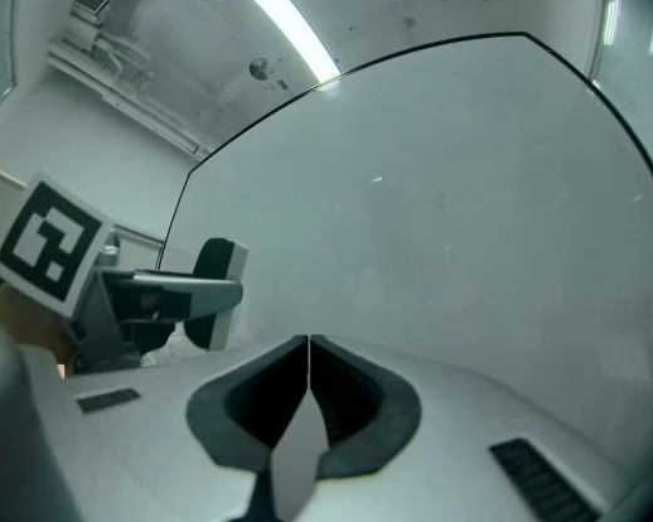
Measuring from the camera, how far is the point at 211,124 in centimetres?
185.1

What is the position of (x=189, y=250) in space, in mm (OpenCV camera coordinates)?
(-353, -22, 419)

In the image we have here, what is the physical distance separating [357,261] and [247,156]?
39.3 cm

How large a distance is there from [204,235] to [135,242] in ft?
6.35

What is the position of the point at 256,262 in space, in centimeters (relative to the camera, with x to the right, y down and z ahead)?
(-11.1, 0.4, 28.9)

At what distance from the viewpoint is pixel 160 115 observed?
1130 millimetres

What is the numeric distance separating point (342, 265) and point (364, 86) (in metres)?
0.35

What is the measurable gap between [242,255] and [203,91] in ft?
8.84

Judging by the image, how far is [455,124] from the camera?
193 mm

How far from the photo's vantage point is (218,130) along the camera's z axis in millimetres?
1969

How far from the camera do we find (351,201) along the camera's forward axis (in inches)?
9.44

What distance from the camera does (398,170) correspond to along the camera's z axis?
218 millimetres

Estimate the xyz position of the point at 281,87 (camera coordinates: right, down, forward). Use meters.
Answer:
(-0.354, -1.491, 1.224)

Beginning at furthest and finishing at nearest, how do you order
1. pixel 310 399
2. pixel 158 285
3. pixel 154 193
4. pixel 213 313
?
pixel 154 193, pixel 310 399, pixel 213 313, pixel 158 285

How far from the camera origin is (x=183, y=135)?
1.41 metres

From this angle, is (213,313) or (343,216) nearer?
(213,313)

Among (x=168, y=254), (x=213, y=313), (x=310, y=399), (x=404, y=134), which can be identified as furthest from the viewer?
(x=168, y=254)

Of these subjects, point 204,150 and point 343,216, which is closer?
point 343,216

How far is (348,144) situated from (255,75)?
4.962ft

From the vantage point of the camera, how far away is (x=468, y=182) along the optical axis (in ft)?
0.58

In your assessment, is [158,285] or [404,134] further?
[404,134]

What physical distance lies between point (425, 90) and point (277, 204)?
31.6 cm

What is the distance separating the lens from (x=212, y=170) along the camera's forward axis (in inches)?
19.53
